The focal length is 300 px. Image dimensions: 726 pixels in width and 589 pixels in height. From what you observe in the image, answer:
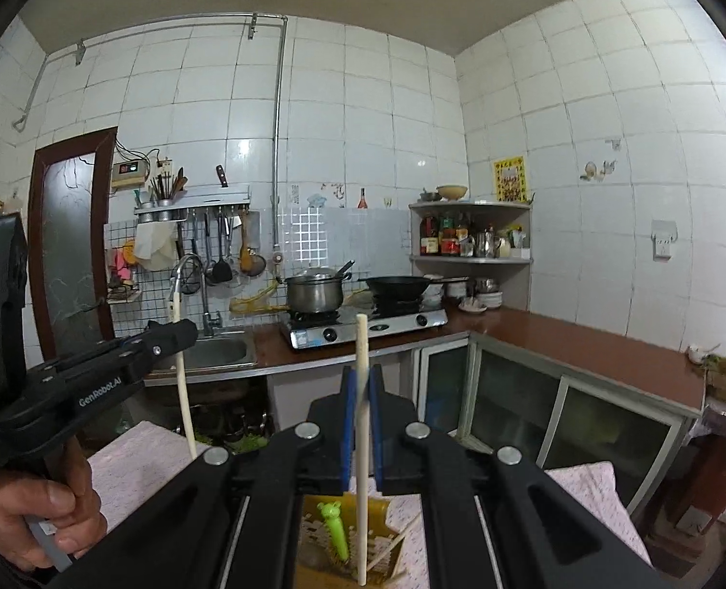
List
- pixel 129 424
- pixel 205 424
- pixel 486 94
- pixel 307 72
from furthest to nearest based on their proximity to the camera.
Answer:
pixel 486 94, pixel 307 72, pixel 205 424, pixel 129 424

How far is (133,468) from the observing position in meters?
0.381

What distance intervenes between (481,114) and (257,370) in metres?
2.093

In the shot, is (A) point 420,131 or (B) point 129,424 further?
(A) point 420,131

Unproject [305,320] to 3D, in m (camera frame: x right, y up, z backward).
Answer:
(-0.234, -0.106, -1.189)

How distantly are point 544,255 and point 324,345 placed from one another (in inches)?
51.79

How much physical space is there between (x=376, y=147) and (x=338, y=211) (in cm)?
47.8

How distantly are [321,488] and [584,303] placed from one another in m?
1.671

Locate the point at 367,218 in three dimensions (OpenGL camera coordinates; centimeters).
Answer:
(2.7, 43.4, -166.4)

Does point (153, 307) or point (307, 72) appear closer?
point (153, 307)

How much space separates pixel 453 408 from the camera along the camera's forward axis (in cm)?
139.2

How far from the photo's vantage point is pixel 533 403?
1.022m

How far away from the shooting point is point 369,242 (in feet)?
5.555

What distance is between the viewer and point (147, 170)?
1.085 metres

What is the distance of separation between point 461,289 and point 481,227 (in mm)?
425

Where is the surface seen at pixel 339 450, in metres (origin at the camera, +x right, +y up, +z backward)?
(-0.007, -0.044, -0.075)

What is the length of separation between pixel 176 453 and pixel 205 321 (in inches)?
33.83

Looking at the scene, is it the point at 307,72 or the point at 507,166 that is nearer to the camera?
the point at 307,72

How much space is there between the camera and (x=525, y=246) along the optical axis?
154.0cm

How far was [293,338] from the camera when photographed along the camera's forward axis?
3.418 ft

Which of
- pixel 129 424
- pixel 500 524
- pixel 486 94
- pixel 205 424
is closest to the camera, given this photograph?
pixel 500 524

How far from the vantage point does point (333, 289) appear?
47.68 inches

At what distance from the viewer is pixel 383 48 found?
152.4 centimetres
